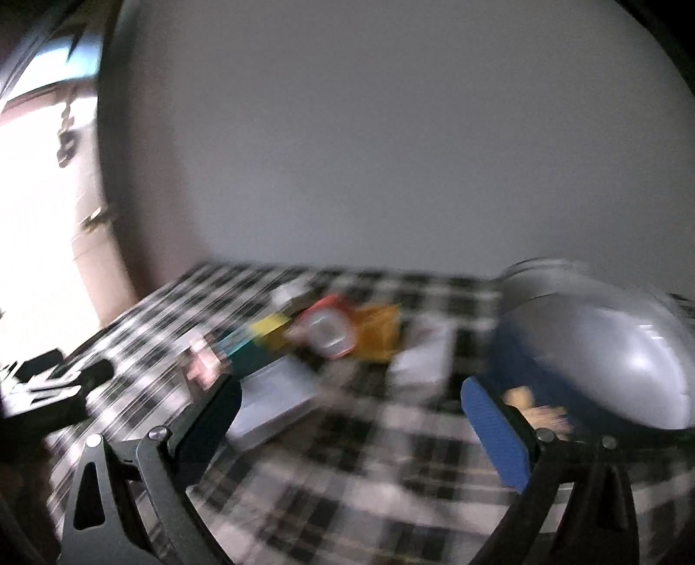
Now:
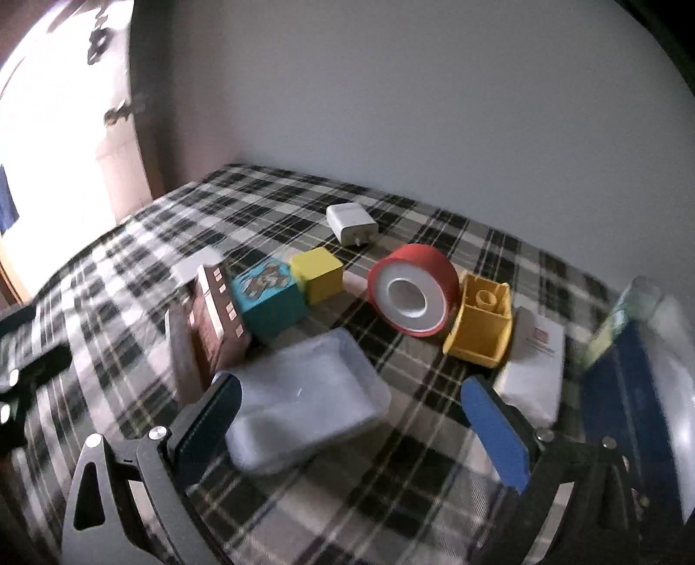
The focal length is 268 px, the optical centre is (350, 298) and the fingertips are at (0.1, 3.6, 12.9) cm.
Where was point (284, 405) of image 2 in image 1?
[256, 401]
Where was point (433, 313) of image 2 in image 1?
[347, 337]
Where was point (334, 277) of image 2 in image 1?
[284, 330]
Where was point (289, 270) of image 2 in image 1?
[253, 329]
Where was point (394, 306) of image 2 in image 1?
[321, 340]
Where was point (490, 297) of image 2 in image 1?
[381, 313]
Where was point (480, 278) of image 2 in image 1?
[383, 306]
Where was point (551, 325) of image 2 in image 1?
[445, 322]
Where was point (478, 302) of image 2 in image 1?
[372, 319]
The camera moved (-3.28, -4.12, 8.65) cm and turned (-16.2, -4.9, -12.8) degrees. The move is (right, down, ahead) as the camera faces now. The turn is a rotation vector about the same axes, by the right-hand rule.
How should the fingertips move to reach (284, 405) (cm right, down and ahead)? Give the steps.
In image 1: (256, 401)
Lens distortion: significant, but it mostly cancels in the depth
With the camera's turn undone = (256, 401) rotated by (16.2, 4.9, 12.8) degrees = (275, 301)
Disparity in y = 301 − 405 = -104 px
Pixels from centre = 301 − 298 = 3 px
Depth = (focal length × move down − pixels from centre × move ahead) / disparity = (268 × (-4.12) − 3 × 8.65) / (-104) = (-1104.16 − 25.95) / (-104) = -1130.11 / (-104) = 10.9 cm
Right of the camera ≈ -2.9 cm
Down from the camera ≈ 4.7 cm
From the fingertips = (right, down, depth) − fingertips = (-2.9, 4.7, 10.9) − (0.1, 3.6, 12.9) = (-3.0, 1.1, -2.0) cm
Between the fingers? maybe
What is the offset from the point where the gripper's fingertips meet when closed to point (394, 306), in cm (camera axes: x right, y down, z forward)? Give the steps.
In image 1: (321, 340)
Lens distortion: small
With the camera's turn undone = (321, 340) rotated by (16.2, 4.9, 12.8) degrees = (344, 259)
Disparity in x = 344 − 394 = -50 px
Pixels from centre = 344 − 350 = -6 px
Depth = (focal length × move right − pixels from centre × move ahead) / disparity = (268 × (-3.28) − (-6) × 8.65) / (-50) = (-879.04 − (-51.9)) / (-50) = -827.14 / (-50) = 16.5 cm
Right of the camera = (x − centre x) × depth / focal length = (394 − 350) × 16.5 / 268 = 2.7 cm
Down from the camera = (y − centre y) × depth / focal length = (306 − 298) × 16.5 / 268 = 0.5 cm
From the fingertips = (right, down, depth) − fingertips = (2.7, 0.5, 16.5) − (0.1, 3.6, 12.9) = (2.6, -3.1, 3.6) cm
Between the fingers? no
